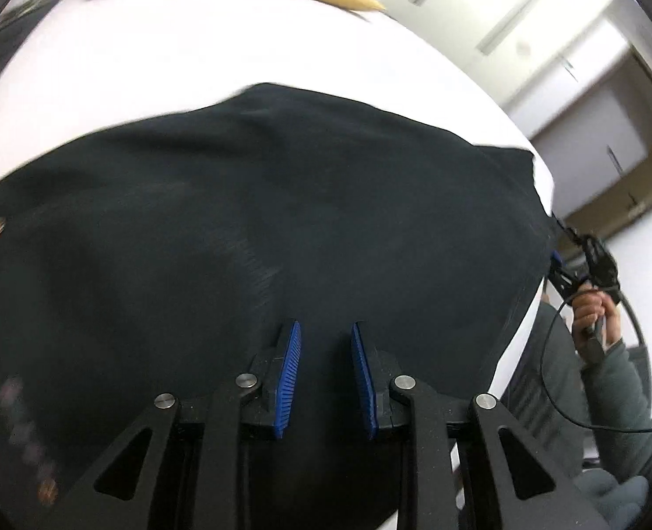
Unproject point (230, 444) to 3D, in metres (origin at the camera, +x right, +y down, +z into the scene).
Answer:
(-0.022, 0.042, 0.050)

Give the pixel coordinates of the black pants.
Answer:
[253,242]

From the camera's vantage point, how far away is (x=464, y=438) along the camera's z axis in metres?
0.061

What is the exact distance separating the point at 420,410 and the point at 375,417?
0.49 inches

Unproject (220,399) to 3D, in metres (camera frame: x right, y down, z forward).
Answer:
(-0.030, 0.038, 0.066)

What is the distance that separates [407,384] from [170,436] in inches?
2.74

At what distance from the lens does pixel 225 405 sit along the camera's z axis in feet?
0.209

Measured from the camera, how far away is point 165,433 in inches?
2.02

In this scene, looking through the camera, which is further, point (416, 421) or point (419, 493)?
point (416, 421)

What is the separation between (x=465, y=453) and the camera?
0.056m

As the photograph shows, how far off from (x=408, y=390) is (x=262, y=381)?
0.146ft

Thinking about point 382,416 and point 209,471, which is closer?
point 209,471

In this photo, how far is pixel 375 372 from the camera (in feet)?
0.275

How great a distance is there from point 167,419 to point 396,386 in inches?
2.64

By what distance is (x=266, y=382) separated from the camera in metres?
0.077

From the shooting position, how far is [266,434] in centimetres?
6.3

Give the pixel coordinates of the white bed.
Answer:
(156,56)

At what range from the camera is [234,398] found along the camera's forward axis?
0.067 metres
